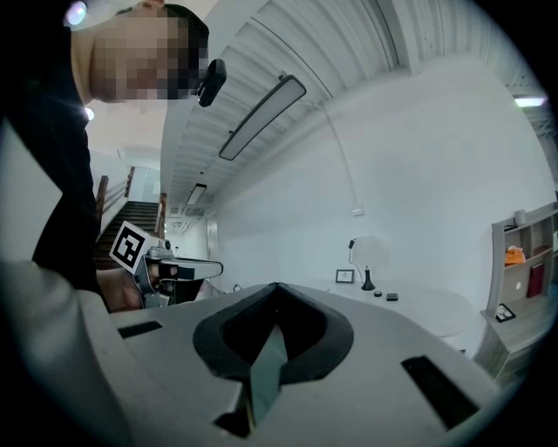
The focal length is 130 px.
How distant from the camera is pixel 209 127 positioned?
128.2cm

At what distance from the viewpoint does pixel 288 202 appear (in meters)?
1.293

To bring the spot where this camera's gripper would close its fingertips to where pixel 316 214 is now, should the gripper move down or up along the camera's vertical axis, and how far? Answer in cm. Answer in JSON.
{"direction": "up", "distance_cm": 11.6}

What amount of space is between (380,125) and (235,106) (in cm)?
135.2

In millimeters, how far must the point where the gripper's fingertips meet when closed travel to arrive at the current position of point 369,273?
909

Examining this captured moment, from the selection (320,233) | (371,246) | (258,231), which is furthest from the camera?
(258,231)

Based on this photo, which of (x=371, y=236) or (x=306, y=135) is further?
(x=306, y=135)

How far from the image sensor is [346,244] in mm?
873

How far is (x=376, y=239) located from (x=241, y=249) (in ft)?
5.344

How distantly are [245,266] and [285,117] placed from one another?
6.351 feet

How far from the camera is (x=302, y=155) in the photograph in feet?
3.905

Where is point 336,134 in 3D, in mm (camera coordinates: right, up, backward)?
(487, 749, -951)

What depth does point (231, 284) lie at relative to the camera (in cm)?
195.0

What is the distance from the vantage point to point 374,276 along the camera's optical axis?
28.02 inches

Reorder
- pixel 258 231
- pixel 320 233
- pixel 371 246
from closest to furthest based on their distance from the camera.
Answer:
pixel 371 246 < pixel 320 233 < pixel 258 231

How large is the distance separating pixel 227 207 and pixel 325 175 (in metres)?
1.772

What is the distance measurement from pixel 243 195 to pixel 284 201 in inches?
33.21

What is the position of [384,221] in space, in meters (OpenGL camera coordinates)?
(0.667, 0.004, -0.699)

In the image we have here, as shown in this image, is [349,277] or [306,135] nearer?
[349,277]

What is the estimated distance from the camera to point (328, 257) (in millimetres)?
962

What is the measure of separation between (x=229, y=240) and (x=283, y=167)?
1.447m

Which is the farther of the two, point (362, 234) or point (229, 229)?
point (229, 229)

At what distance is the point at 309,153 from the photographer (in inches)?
44.96

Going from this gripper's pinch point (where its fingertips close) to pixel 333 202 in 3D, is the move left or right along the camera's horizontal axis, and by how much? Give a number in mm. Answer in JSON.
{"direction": "right", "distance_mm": 425}

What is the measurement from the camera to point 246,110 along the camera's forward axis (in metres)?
1.143

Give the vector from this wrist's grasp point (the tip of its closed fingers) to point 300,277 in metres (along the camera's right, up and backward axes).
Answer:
(0.198, -0.440, -1.010)

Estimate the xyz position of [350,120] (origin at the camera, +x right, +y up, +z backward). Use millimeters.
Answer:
(592, 831, -848)
